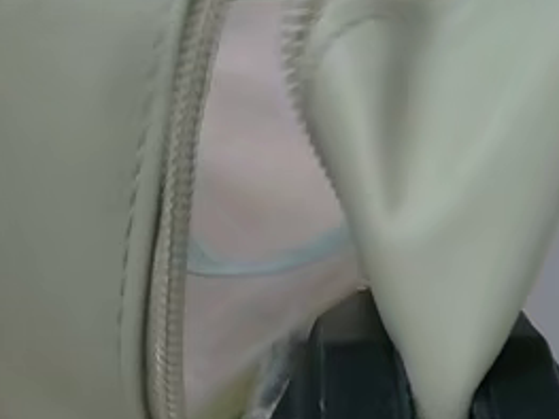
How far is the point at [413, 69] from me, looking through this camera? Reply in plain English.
The point at [413, 69] has a depth from the camera of 8.9cm.
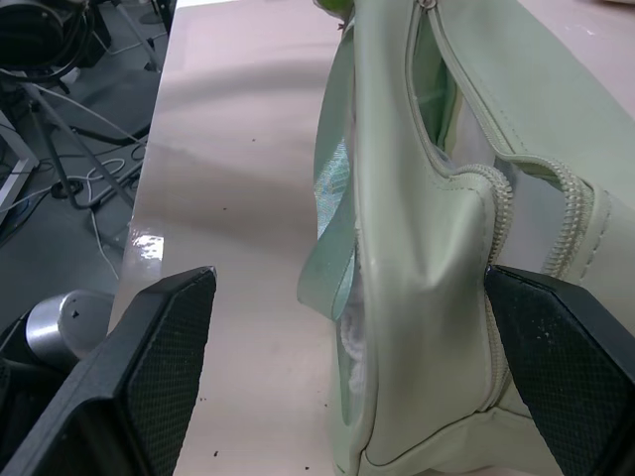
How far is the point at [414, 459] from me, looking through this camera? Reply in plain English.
The point at [414, 459] has a depth from the camera of 11.6cm.
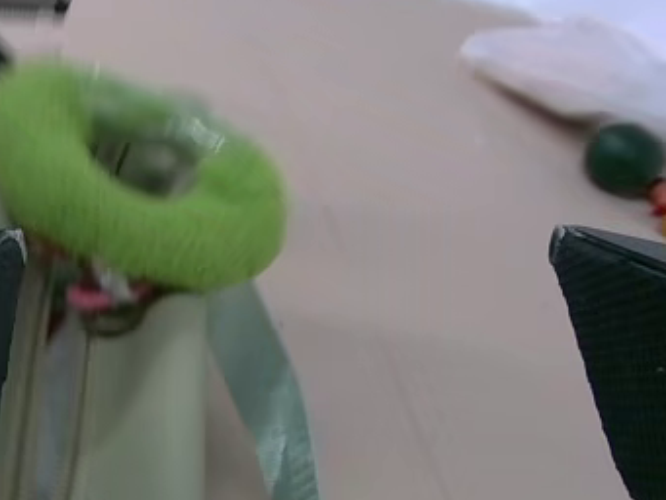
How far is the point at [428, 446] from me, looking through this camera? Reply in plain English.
The point at [428, 446] has a depth from the camera of 37.0cm.
